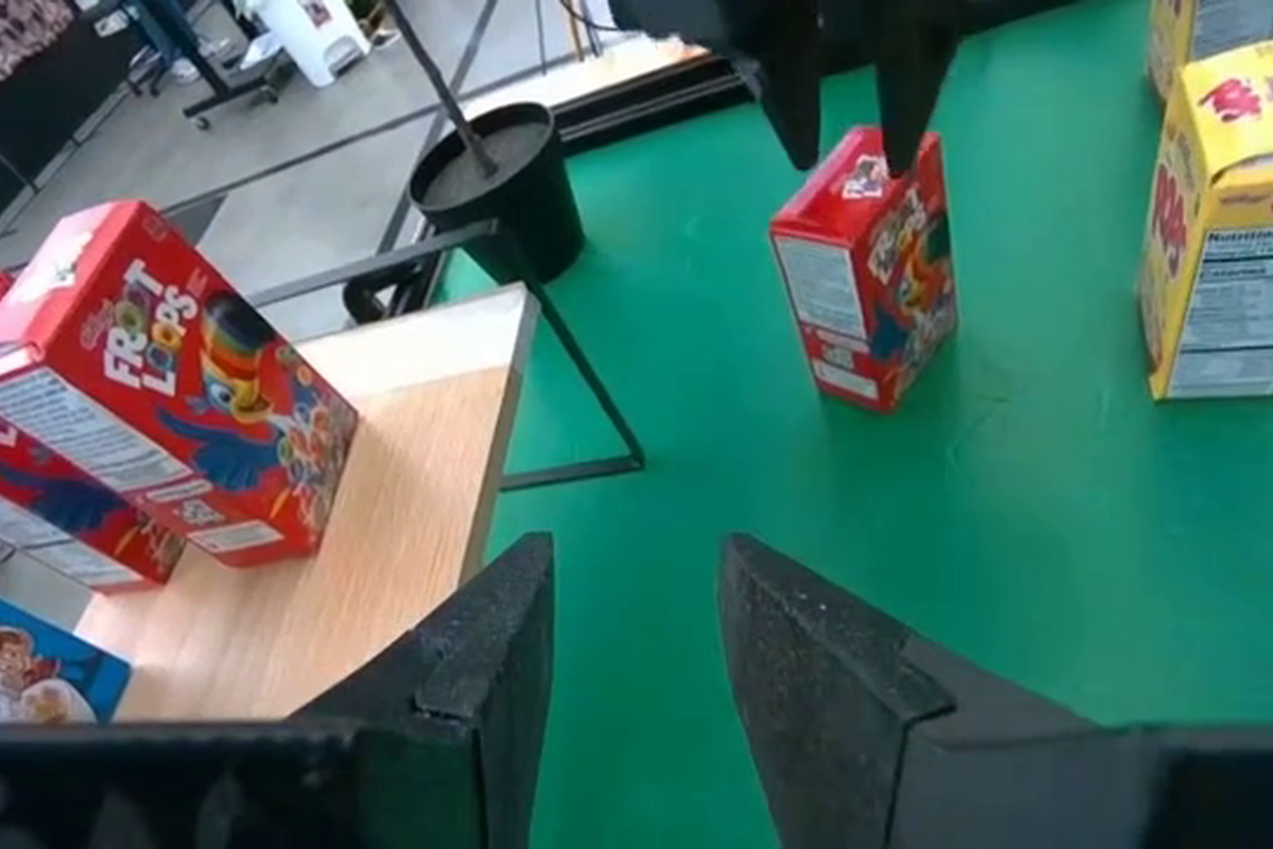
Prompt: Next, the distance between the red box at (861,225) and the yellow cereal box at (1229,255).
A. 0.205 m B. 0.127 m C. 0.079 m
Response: B

